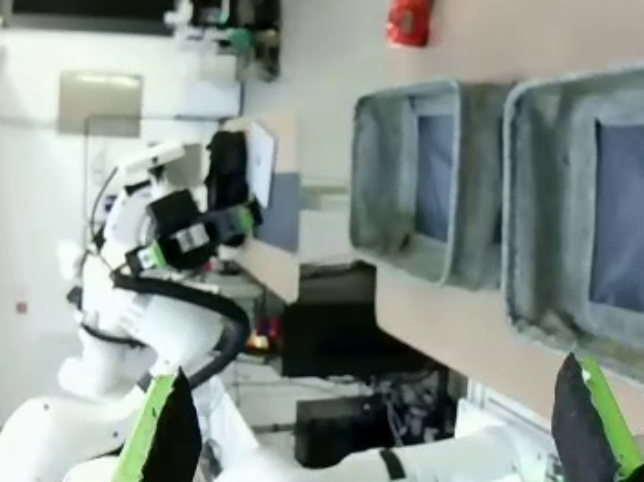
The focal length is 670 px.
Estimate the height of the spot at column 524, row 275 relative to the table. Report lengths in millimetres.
63 mm
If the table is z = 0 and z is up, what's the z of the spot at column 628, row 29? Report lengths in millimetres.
0 mm
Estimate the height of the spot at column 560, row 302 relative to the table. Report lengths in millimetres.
25 mm
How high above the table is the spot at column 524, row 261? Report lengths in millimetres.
64 mm
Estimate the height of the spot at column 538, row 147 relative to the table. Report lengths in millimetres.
52 mm
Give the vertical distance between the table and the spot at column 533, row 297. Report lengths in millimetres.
53 mm
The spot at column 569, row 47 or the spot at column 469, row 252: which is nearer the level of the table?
the spot at column 569, row 47
